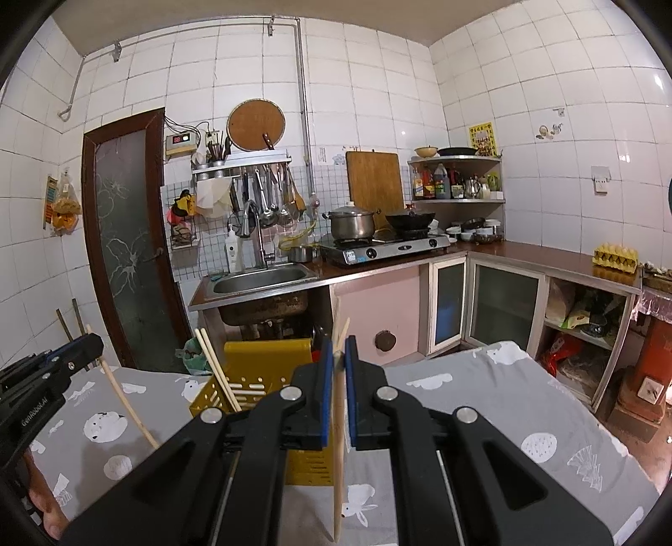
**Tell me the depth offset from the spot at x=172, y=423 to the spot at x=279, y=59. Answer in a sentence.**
The spot at x=279, y=59 is more remote from the camera than the spot at x=172, y=423 by 0.99 m.

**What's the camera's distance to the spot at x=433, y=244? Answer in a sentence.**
Measured from the camera, the spot at x=433, y=244 is 1.43 m away.

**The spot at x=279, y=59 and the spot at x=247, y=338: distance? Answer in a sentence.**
The distance separating the spot at x=279, y=59 and the spot at x=247, y=338 is roughly 1.95 m.

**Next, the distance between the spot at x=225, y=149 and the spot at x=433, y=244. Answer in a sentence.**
The spot at x=225, y=149 and the spot at x=433, y=244 are 1.37 m apart.

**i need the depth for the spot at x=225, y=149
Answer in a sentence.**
From the viewpoint of this photo, the spot at x=225, y=149 is 1.32 m away.

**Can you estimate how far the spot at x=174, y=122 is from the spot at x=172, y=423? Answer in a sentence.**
The spot at x=172, y=423 and the spot at x=174, y=122 sit about 1.64 m from each other.

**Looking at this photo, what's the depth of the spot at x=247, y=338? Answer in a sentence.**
The camera is separated from the spot at x=247, y=338 by 1.59 m.

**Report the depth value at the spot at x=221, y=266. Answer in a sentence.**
The scene depth at the spot at x=221, y=266 is 1.48 m.

